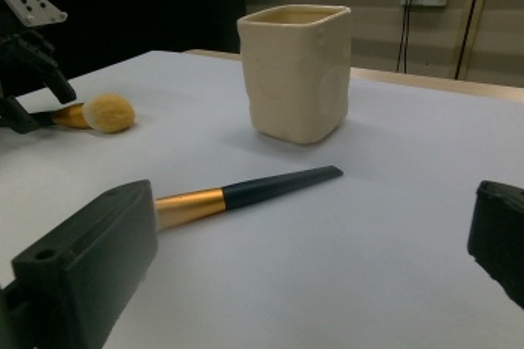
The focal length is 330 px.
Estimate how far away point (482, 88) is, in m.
0.433
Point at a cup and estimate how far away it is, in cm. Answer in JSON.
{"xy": [294, 35], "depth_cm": 24.3}
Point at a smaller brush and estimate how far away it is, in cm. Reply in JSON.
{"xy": [105, 114], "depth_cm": 34.8}
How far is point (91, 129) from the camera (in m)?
0.377
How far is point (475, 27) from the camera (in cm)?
123.7
